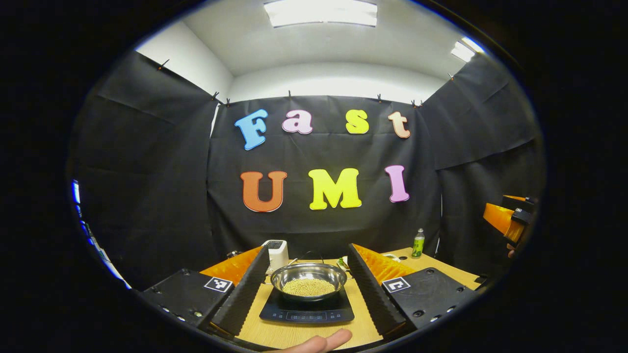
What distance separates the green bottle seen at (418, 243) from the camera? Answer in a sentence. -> The range from the camera to the green bottle seen at (418, 243) is 23.6 in.
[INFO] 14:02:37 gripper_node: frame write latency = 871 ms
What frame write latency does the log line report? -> The log line reports a frame write latency of 871 ms.
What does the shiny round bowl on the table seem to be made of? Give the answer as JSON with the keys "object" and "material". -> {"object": "bowl", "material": "metal"}
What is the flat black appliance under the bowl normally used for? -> It is normally used for heating or cooking food.
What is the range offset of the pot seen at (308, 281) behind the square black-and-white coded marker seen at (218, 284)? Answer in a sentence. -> Measured from the camera, the pot seen at (308, 281) sits behind the square black-and-white coded marker seen at (218, 284) by 16.2 in.
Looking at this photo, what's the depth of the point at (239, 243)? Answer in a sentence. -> The z-distance from the camera to the point at (239, 243) is 34.6 in.
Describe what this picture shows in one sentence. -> A fisheye view shows a gripper's two jaws on either side of a shiny bowl of small pale grains on a black cooktop, with colourful letters spelling "Fast UMI" on a black curtain behind.
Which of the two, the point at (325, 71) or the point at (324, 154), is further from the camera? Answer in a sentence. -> Given the point at (325, 71) and the point at (324, 154), the farther one from the lens is the point at (325, 71).
